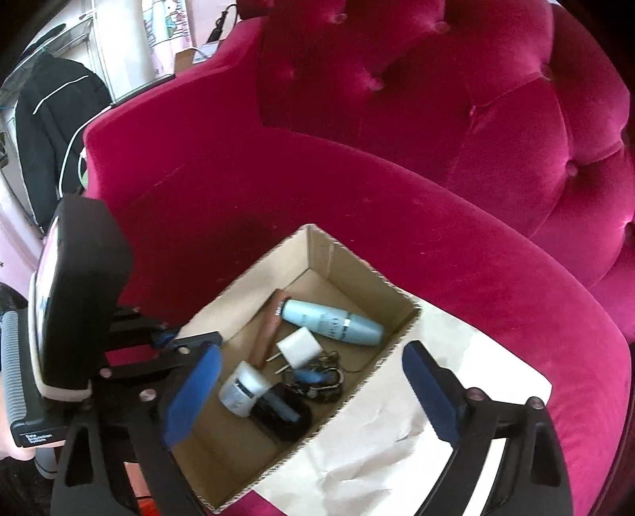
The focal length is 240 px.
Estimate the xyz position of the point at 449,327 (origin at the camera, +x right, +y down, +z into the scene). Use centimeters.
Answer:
(13.1, 5.2, 20.9)

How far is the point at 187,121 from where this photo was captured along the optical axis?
366mm

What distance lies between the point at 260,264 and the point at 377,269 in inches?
5.18

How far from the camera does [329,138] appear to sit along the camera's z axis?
43.7 cm

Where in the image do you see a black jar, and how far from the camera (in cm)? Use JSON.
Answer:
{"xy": [283, 417], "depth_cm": 15.6}

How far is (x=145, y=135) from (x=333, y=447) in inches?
21.18

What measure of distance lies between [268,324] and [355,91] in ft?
1.33

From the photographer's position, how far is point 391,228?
0.951 ft

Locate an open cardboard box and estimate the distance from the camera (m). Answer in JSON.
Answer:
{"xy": [348, 258], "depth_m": 0.194}

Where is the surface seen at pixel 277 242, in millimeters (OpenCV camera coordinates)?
(-44, -37, 284)

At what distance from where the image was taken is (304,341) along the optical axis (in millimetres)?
194

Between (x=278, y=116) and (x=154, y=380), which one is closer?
(x=154, y=380)

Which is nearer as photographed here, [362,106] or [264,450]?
[264,450]

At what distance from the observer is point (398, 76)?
0.28m

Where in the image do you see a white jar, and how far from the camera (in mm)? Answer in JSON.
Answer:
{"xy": [243, 389], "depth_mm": 167}

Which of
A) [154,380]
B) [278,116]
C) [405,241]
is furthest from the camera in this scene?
[278,116]

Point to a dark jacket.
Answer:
[47,130]

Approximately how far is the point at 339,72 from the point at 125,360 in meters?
0.55

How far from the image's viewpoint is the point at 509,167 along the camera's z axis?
0.26 metres

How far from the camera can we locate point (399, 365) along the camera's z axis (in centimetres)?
20.5

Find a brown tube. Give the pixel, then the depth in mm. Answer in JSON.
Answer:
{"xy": [268, 334], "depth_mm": 208}

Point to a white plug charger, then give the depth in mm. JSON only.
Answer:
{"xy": [299, 345], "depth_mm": 192}

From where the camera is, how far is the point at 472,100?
230mm
